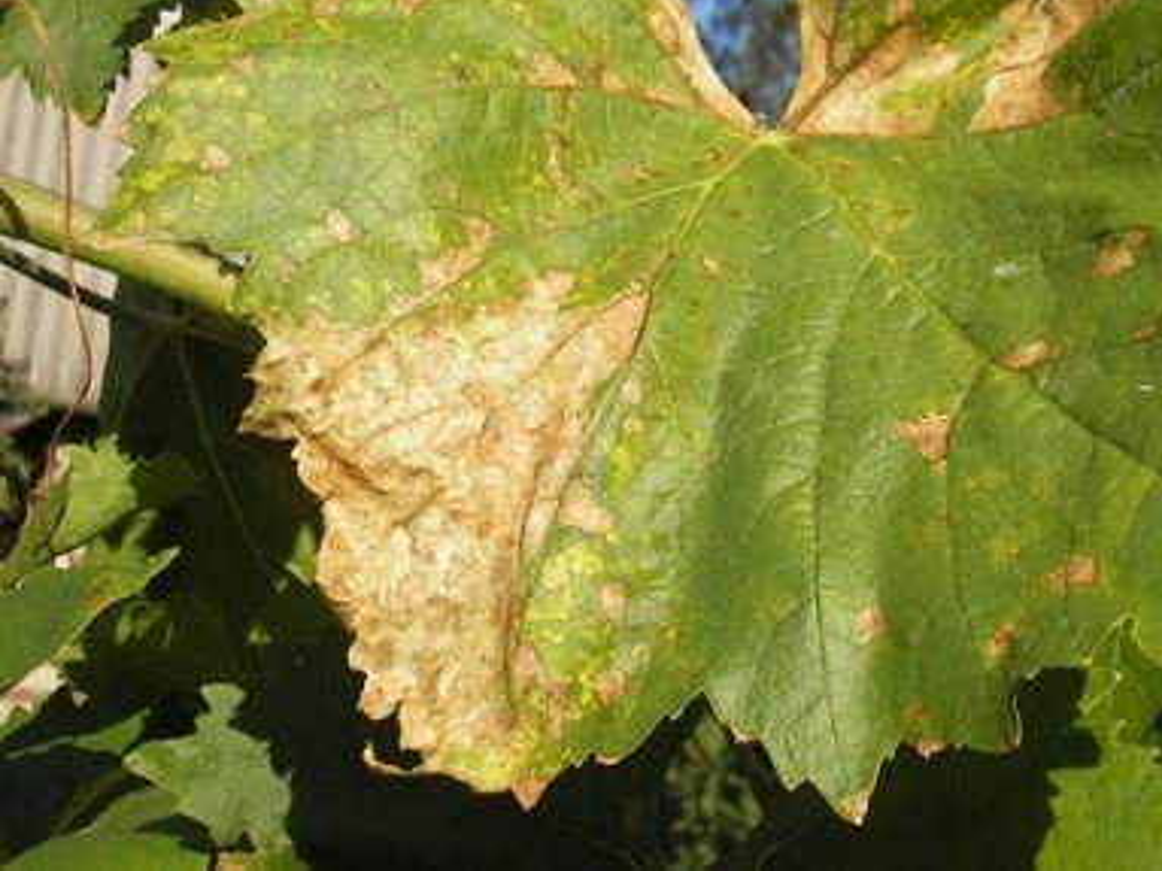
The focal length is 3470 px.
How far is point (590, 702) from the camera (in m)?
0.388
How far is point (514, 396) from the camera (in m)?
0.404
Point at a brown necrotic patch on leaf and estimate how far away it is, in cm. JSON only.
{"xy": [447, 499], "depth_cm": 39.4}
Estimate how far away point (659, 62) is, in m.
0.452
